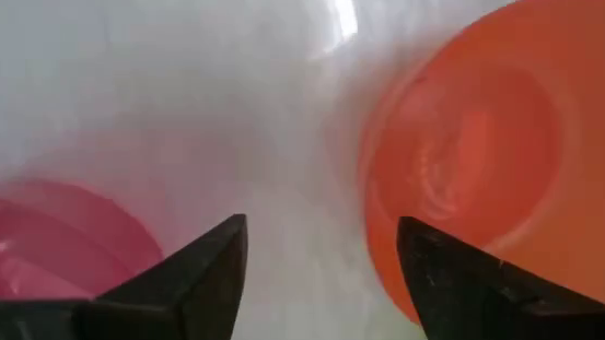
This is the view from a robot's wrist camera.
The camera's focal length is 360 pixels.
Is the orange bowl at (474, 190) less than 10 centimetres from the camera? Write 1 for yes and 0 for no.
0
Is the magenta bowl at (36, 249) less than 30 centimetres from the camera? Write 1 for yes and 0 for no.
1
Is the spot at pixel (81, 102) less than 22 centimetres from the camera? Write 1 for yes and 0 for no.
1
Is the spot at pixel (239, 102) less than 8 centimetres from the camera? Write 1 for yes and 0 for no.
0
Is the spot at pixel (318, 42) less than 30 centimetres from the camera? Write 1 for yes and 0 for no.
1
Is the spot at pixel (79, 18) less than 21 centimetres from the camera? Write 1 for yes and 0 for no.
1
